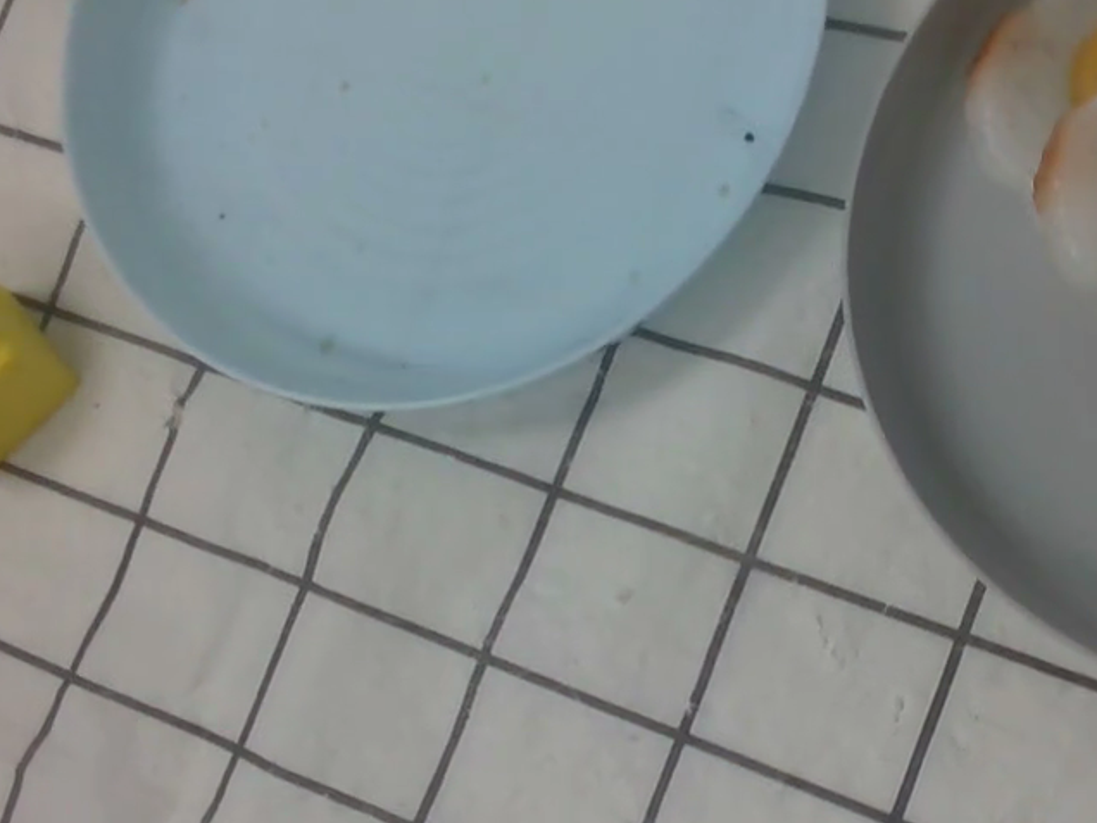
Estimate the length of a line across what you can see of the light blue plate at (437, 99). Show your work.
Actual size: about 17.4 cm
Edge pixels: (68, 149), (778, 149)
Apparent size = 778 - 68 = 710 px
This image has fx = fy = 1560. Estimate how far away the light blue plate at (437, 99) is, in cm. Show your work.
Depth = focal length * actual size / apparent size = 1560 * 17.4 / 710 = 38.2 cm
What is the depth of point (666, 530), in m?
0.34
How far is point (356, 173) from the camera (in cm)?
37.5
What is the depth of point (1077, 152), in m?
0.31
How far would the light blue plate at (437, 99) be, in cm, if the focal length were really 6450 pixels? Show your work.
Depth = focal length * actual size / apparent size = 6450 * 17.4 / 710 = 158.1 cm
